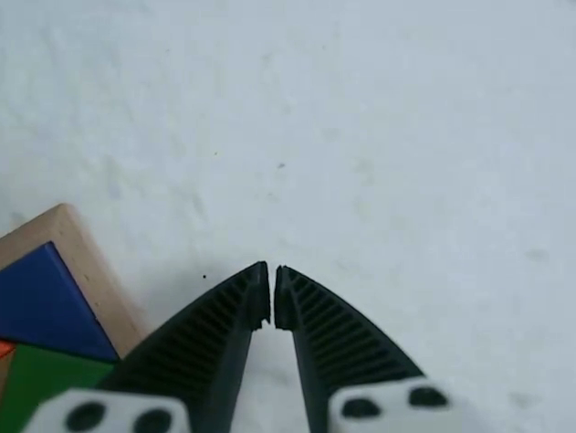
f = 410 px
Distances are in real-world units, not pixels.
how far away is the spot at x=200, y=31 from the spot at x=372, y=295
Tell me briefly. About 4.6 inches, straight-line.
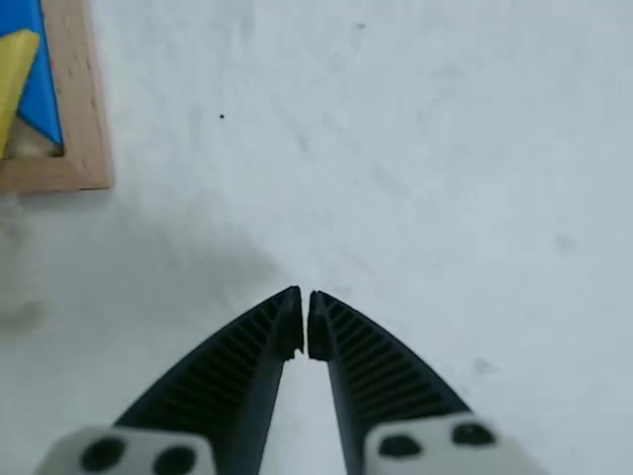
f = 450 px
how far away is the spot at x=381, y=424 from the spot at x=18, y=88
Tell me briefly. About 4.6 inches, straight-line.
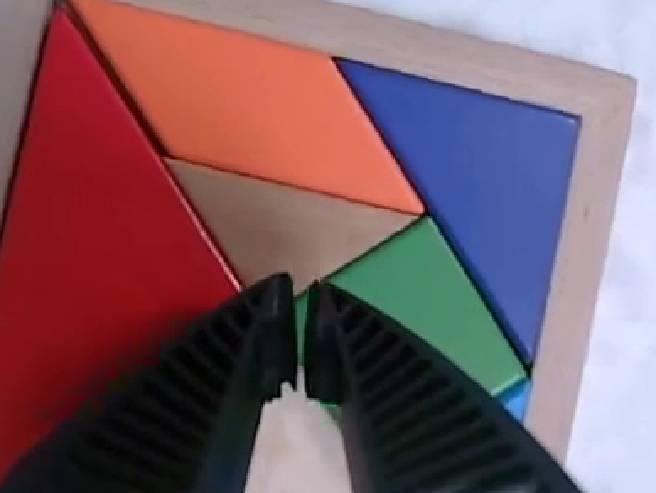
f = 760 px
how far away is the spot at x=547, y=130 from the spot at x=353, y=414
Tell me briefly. About 2.8 inches, straight-line.
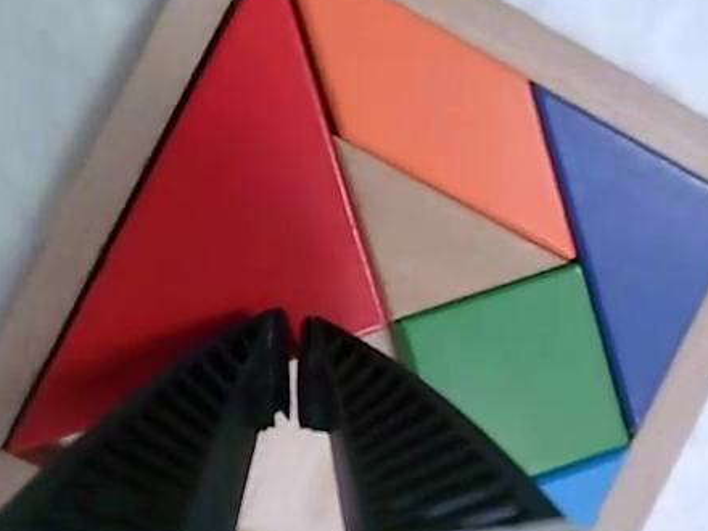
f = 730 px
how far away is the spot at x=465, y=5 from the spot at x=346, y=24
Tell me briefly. About 0.8 inches, straight-line.
